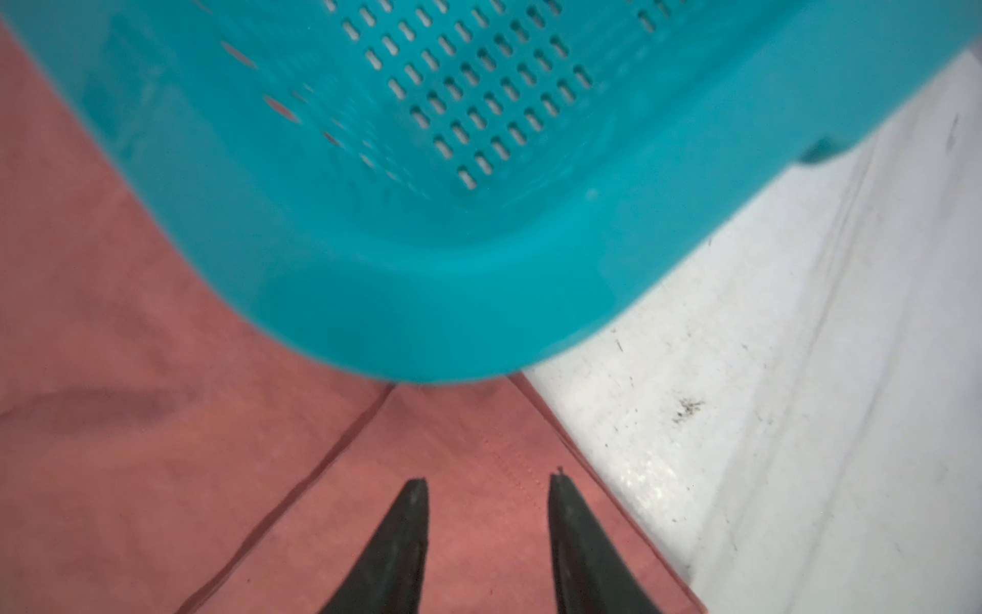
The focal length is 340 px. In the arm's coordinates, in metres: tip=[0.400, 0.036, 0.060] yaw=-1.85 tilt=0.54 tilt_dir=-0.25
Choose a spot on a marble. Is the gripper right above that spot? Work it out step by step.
Marble: pixel (768, 408)
Going straight down, the gripper lands at: (489, 447)
Gap right in the image ≈ 0.116 m
Gap up in the image ≈ 0.015 m
Image right, in the arm's axes = (cos(yaw), sin(yaw)) = (cos(-1.85), sin(-1.85)) = (-0.276, -0.961)
Image up, in the arm's axes = (-sin(yaw), cos(yaw)) = (0.961, -0.276)
Move = gap right × image right + gap up × image up = 0.116 × (-0.276, -0.961) + 0.015 × (0.961, -0.276) = (-0.018, -0.116) m
New position = tip + move = (0.400, 0.036) + (-0.018, -0.116) = (0.382, -0.080) m
Length of the move = √((-0.018)² + (-0.116)²) = 0.117 m
Lined up (within 0.02 m)? 0.117 ≥ 0.02, so no
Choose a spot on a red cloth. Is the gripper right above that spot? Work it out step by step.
Red cloth: pixel (206, 465)
Going straight down, the gripper lands at: (489, 447)
Gap right in the image ≈ -0.112 m
Gap up in the image ≈ -0.007 m
Image right, in the arm's axes = (cos(yaw), sin(yaw)) = (cos(-1.85), sin(-1.85)) = (-0.276, -0.961)
Image up, in the arm's axes = (-sin(yaw), cos(yaw)) = (0.961, -0.276)
Move = gap right × image right + gap up × image up = -0.112 × (-0.276, -0.961) + (-0.007) × (0.961, -0.276) = (0.024, 0.110) m
New position = tip + move = (0.400, 0.036) + (0.024, 0.110) = (0.424, 0.146) m
Length of the move = √(0.024² + 0.110²) = 0.113 m
Lined up (within 0.02 m)? 0.113 ≥ 0.02, so no
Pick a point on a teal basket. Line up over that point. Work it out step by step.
Teal basket: pixel (407, 107)
Going straight down, the gripper lands at: (489, 447)
Gap right in the image ≈ -0.035 m
Gap up in the image ≈ 0.130 m
Image right, in the arm's axes = (cos(yaw), sin(yaw)) = (cos(-1.85), sin(-1.85)) = (-0.276, -0.961)
Image up, in the arm's axes = (-sin(yaw), cos(yaw)) = (0.961, -0.276)
Move = gap right × image right + gap up × image up = -0.035 × (-0.276, -0.961) + 0.130 × (0.961, -0.276) = (0.135, -0.002) m
New position = tip + move = (0.400, 0.036) + (0.135, -0.002) = (0.535, 0.034) m
Length of the move = √(0.135² + (-0.002)²) = 0.135 m
Lined up to begin with (within 0.02 m)? 0.135 ≥ 0.02, so no
